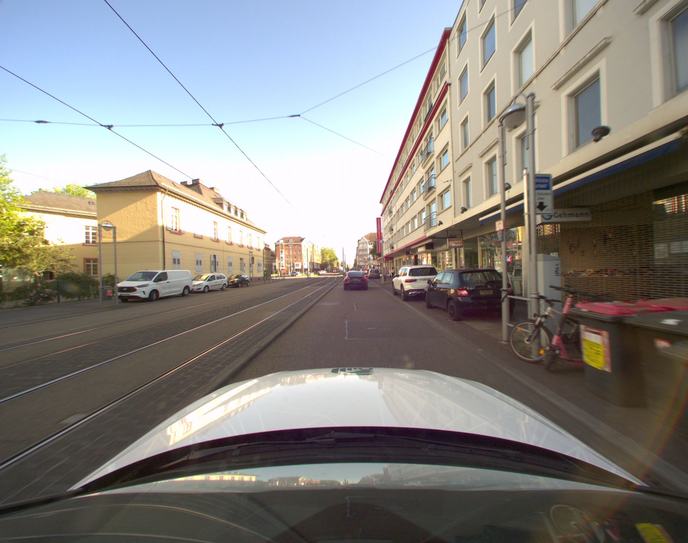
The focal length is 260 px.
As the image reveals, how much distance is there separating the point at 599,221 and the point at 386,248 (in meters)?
42.4

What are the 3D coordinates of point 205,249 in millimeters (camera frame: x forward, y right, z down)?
(28920, -16130, -2273)

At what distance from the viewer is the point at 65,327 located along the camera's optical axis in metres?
8.30

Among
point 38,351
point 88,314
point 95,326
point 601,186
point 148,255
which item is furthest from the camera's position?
point 148,255

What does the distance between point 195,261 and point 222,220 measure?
312 inches

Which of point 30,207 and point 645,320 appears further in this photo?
point 30,207

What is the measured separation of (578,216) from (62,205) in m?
46.4

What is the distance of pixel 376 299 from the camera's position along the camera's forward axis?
503 inches

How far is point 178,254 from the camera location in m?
24.5

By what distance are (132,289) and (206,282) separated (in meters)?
6.76

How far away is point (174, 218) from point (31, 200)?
19.0 m

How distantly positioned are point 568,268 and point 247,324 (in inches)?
434

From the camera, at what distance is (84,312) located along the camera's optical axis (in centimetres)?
1175

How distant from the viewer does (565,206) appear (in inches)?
271

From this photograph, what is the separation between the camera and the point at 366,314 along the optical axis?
8703 millimetres

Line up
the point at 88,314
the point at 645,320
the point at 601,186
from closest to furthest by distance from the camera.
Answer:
the point at 645,320, the point at 601,186, the point at 88,314

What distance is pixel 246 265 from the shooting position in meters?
39.9

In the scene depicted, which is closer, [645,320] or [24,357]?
[645,320]

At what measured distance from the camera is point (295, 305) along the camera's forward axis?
1056 cm

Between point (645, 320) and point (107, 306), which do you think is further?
point (107, 306)

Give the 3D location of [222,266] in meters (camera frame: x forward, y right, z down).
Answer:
(32.63, -16.01, -0.44)

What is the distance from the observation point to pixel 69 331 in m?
6.99

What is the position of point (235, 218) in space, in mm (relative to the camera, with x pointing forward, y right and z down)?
(35236, -15515, -6998)
